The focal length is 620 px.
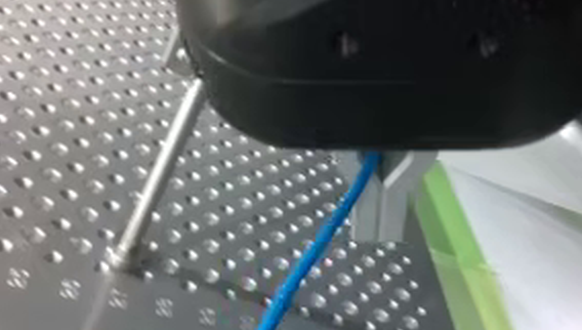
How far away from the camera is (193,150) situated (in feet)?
1.230

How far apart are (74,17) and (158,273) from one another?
0.213m

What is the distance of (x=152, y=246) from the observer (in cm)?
30.7

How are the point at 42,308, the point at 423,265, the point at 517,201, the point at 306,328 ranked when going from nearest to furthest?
the point at 42,308
the point at 306,328
the point at 423,265
the point at 517,201

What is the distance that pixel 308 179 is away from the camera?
0.406m

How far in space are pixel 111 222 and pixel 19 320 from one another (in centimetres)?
7.0

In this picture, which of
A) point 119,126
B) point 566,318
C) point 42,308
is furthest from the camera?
point 566,318

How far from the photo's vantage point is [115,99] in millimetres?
381

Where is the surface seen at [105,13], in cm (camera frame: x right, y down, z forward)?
(-12.7, -10.4, 44.6)

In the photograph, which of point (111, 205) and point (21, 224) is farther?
point (111, 205)

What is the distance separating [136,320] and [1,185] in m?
0.090

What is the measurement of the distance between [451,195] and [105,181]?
270 millimetres

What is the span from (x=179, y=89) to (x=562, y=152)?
1.665 ft

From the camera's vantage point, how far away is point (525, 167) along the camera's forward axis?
613 millimetres

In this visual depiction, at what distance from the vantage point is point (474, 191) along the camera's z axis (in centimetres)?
50.5

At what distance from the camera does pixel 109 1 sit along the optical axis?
46.1cm

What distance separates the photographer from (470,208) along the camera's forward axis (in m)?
0.480

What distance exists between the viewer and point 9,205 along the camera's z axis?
285 mm

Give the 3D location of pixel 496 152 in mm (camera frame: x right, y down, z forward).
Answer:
(203, -12, 603)

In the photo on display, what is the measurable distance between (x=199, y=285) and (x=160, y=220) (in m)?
0.043

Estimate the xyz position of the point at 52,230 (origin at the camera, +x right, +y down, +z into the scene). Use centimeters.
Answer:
(-10.6, 3.0, 28.5)

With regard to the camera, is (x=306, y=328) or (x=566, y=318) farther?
(x=566, y=318)

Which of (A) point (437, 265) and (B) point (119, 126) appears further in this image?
(A) point (437, 265)
